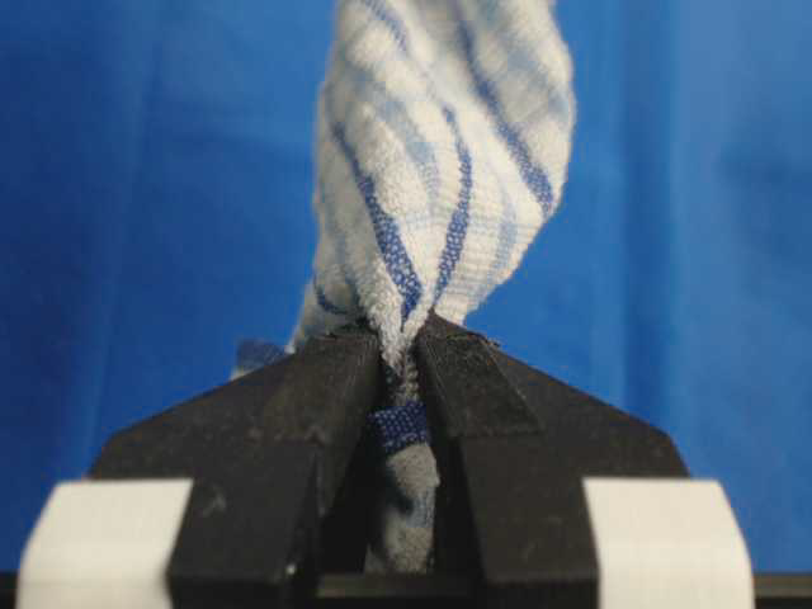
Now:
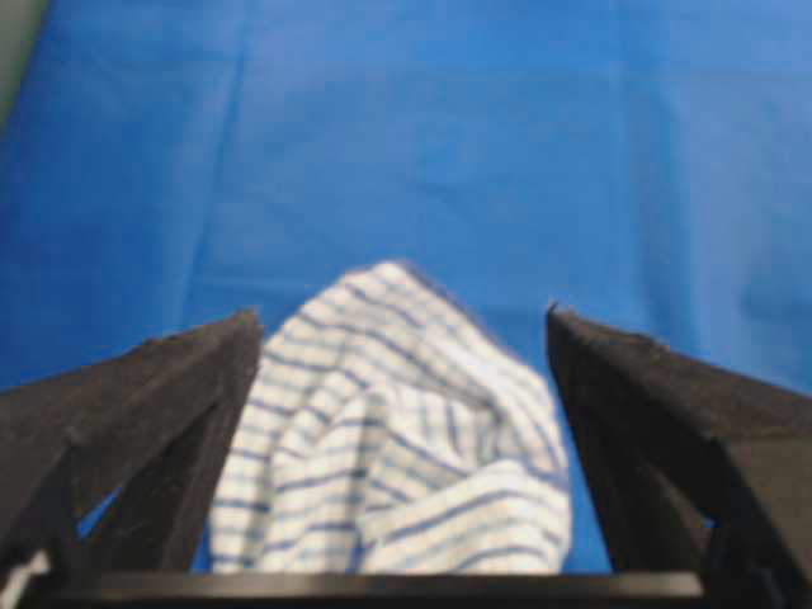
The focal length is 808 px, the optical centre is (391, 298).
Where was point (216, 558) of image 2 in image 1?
hidden
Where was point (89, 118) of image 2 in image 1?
out of view
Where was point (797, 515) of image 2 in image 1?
on the gripper
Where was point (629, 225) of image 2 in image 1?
[621, 99]
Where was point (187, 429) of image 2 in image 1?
on the gripper
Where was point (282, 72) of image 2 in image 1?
out of view
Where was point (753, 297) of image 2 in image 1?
[740, 184]
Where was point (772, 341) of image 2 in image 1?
[753, 232]
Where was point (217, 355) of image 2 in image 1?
on the gripper
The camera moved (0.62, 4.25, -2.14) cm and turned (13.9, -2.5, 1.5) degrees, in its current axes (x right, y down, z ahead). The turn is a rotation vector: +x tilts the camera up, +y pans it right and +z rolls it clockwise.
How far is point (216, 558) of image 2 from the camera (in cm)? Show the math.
Match in image 1: hidden, so can't triangulate
Depth by eye ~ 42.8 cm
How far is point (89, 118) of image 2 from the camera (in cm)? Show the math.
Match in image 1: out of view, so can't triangulate
Depth by eye ~ 59.5 cm
